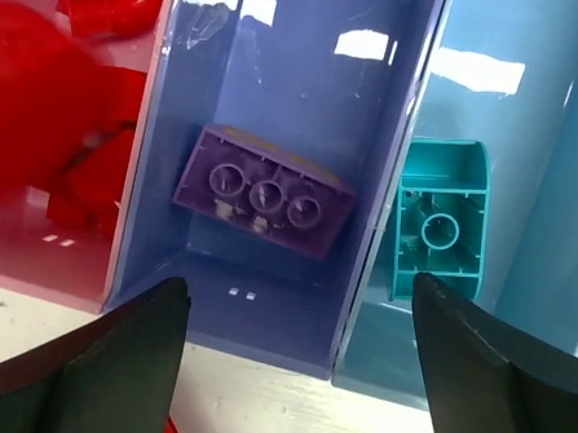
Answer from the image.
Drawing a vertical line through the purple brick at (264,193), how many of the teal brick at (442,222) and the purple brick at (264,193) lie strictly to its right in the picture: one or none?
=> One.
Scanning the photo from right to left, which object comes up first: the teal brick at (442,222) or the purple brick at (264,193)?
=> The teal brick.
